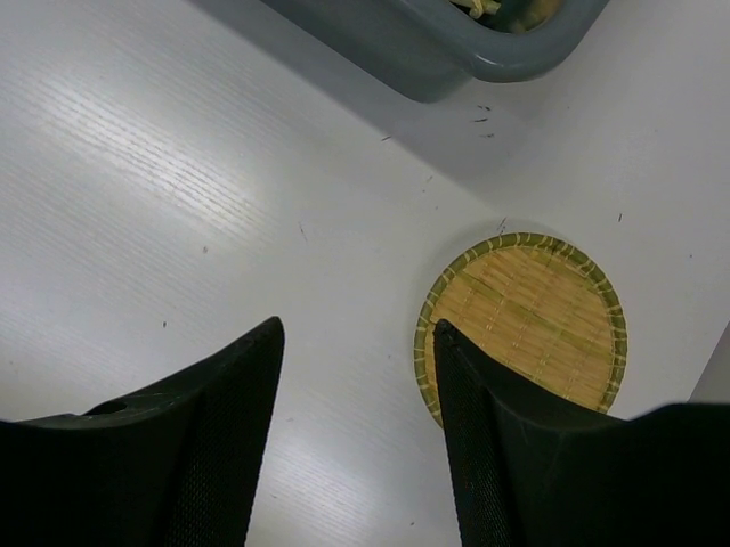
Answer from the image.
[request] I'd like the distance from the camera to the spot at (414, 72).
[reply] That's 30.3cm.
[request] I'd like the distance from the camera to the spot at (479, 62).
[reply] That's 21.2cm.
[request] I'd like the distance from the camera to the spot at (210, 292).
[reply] That's 32.6cm.
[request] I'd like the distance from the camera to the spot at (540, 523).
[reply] That's 6.1cm.
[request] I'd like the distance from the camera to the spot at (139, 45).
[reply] That's 31.8cm.
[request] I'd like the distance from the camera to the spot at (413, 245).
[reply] That's 35.2cm.
